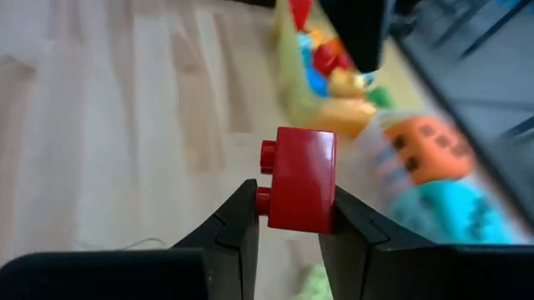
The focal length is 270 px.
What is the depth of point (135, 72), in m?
0.316
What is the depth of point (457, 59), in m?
2.783
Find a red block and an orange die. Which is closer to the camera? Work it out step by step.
Red block: at (295, 203), depth: about 8.2 cm
Orange die: at (435, 153), depth: about 28.9 cm
Comparison: 8.2 < 28.9
Answer: red block
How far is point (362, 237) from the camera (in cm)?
6.3
